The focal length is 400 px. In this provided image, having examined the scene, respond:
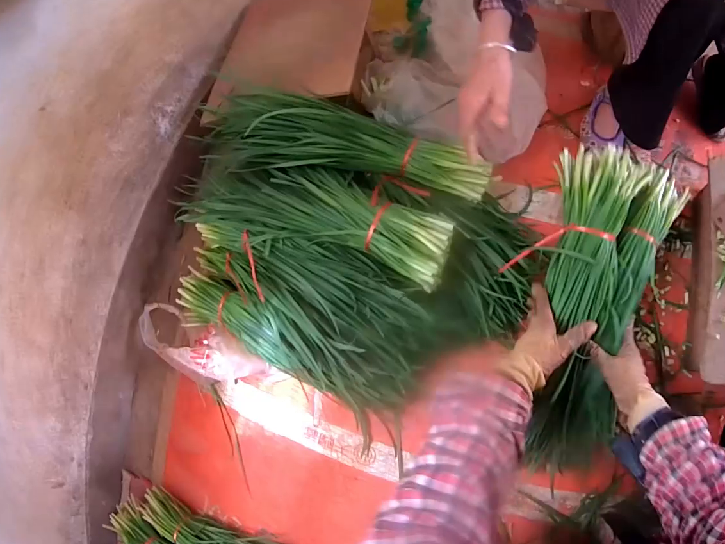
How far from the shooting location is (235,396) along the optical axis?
775 millimetres

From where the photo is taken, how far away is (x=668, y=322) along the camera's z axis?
564 millimetres

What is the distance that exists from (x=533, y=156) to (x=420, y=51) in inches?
14.39

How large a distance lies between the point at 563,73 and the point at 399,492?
906 mm

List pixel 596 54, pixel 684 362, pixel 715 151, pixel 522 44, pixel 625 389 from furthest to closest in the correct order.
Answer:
pixel 596 54
pixel 715 151
pixel 684 362
pixel 522 44
pixel 625 389

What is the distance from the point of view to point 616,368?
44.0cm

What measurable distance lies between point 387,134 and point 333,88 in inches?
4.92

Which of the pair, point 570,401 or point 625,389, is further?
point 570,401

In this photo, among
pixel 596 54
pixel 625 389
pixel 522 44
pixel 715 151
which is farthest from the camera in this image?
pixel 596 54

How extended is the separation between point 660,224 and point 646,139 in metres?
0.18

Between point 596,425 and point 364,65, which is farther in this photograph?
point 364,65

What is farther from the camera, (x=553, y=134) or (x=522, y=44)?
(x=553, y=134)

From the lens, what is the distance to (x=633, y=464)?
369mm

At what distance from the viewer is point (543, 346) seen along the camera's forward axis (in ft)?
1.41

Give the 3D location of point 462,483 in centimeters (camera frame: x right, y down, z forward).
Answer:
(7.8, 18.8, 30.5)

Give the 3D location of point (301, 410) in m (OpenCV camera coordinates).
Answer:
(-0.130, 0.266, 0.734)

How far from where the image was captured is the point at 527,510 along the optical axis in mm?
558

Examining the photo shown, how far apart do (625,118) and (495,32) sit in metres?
0.33

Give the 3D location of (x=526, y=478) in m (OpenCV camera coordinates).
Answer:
(0.252, 0.348, 0.548)

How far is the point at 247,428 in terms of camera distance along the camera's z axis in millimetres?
750

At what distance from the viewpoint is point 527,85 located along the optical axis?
0.63 m

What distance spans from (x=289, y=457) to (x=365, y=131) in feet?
2.00

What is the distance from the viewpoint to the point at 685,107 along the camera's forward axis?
634 mm
